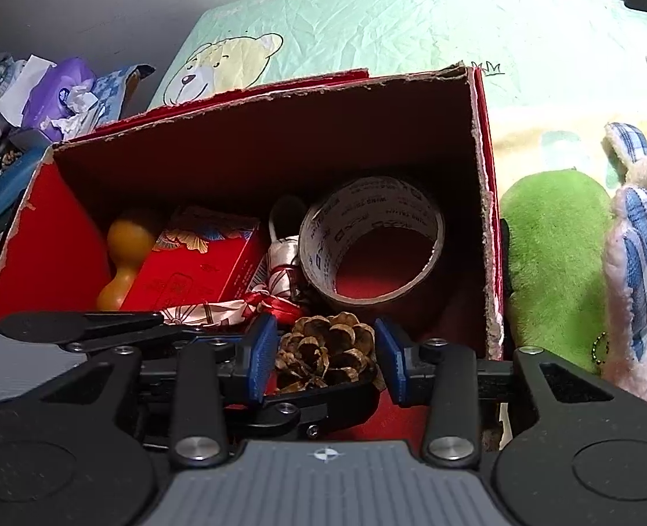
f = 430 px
Query: Give me the range from the camera to the orange gourd at (127, 258).
1) 12.0 in 2) 2.6 in 3) 5.6 in 4) 26.0 in
Result: 1
Query: Estimate how far from the lens the tape roll at (371, 240) is.
1) 11.7 in 2) 45.0 in 3) 22.9 in
Result: 1
Query: What's the extra depth of the open red cardboard box at (55, 246) beyond the green plush at (554, 258)?
1) 3.6 in 2) 2.0 in
Result: 1
Query: Point (391, 86) and point (272, 65): which one is nearer to the camera?
1) point (391, 86) 2) point (272, 65)
Result: 1
Query: The knotted ribbon at (270, 298) vs point (342, 239), which is nearer the lens?
1) point (342, 239) 2) the knotted ribbon at (270, 298)
Result: 2
Query: Please tell me whether the brown pine cone at (325, 350) or the red gift packet at (200, 269) is farther from the camera.
1) the brown pine cone 2) the red gift packet
Result: 2
Query: Of point (249, 143) and point (488, 378), which is a longer way from the camera?
1) point (488, 378) 2) point (249, 143)
Result: 2
Query: Distance from camera: which is greater, point (40, 269) or point (631, 193)?
1) point (40, 269) 2) point (631, 193)
Result: 1
